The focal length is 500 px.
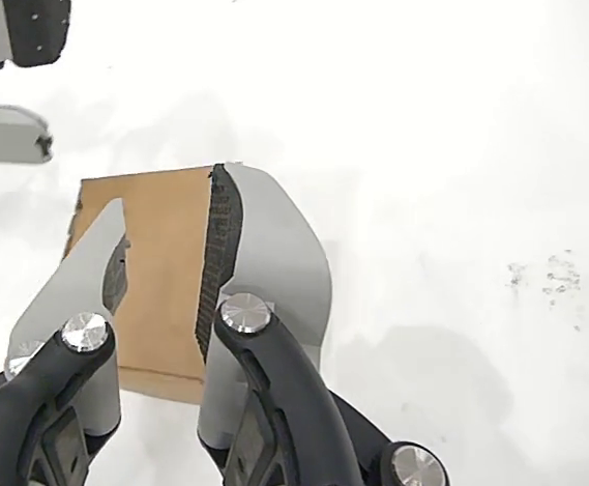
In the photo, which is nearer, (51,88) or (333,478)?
(333,478)

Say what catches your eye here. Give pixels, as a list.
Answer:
- carton (160,282)

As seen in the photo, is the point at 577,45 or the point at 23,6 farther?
the point at 577,45

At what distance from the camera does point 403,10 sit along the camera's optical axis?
0.977 ft

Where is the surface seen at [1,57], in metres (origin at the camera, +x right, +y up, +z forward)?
(-0.159, 0.097, 0.230)

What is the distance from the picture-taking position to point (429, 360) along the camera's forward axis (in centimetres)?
22.2

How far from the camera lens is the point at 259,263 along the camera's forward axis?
0.097m

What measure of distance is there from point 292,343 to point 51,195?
0.313 metres

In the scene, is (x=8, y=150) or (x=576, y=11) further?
(x=576, y=11)

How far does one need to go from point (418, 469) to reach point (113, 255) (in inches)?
2.72

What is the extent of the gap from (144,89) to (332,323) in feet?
0.733

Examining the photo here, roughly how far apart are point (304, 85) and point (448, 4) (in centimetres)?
9.0

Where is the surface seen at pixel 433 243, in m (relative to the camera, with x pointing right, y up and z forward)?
(0.055, -0.002, 0.241)

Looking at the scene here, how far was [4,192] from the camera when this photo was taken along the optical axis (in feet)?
1.169

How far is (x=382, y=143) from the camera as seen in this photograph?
10.57 inches

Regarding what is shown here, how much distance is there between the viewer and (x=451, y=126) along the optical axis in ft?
0.853

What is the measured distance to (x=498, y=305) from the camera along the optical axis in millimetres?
223

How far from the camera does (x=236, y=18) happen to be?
0.344m
